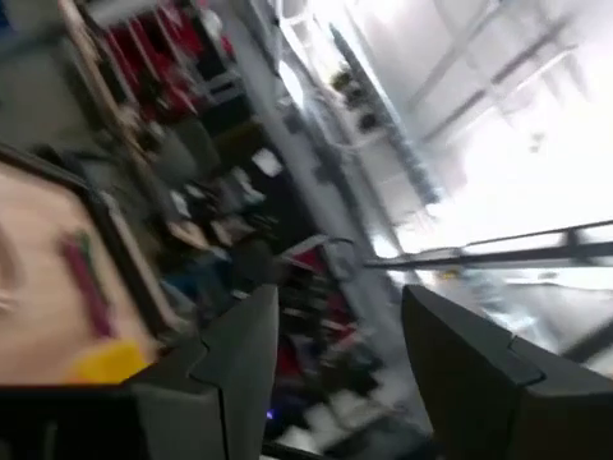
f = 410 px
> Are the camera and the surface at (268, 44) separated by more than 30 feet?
nope
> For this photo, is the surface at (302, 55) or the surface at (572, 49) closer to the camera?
the surface at (572, 49)
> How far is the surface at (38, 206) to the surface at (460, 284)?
11.5 feet
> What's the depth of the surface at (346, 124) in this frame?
14.8 feet
